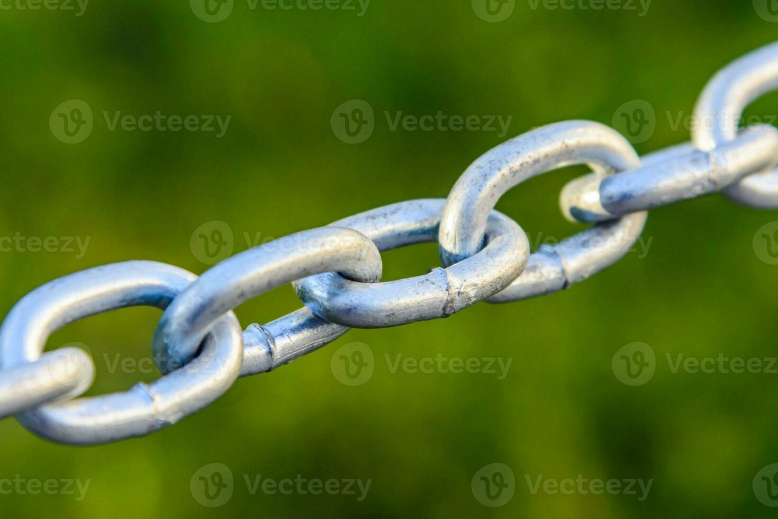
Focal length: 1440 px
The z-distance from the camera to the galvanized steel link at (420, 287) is 23 cm.
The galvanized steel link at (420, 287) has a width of 2 cm.
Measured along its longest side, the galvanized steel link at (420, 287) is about 4 cm.
